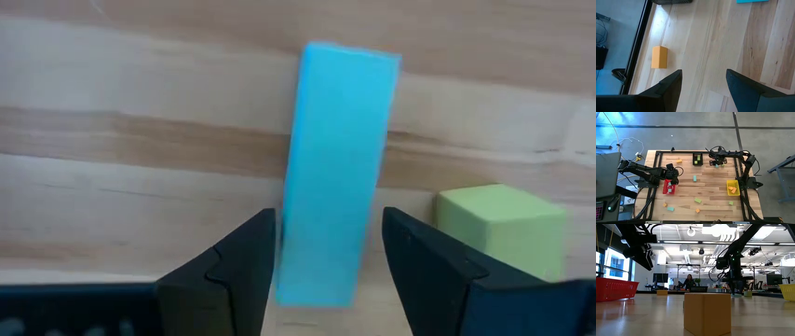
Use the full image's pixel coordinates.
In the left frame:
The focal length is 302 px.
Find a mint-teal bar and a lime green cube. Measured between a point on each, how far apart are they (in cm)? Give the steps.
Mint-teal bar: pixel (336, 178), depth ≈ 10.0 cm
Lime green cube: pixel (504, 229), depth ≈ 9.7 cm
Offset across the image ≈ 5.7 cm
Depth offset = 10.0 − 9.7 = 0.3 cm
Distance = √(offset across the image² + depth offset²) = √(5.7² + 0.3²) = 5.7 cm
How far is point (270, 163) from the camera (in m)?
0.117
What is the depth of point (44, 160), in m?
0.108
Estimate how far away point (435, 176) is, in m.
0.125
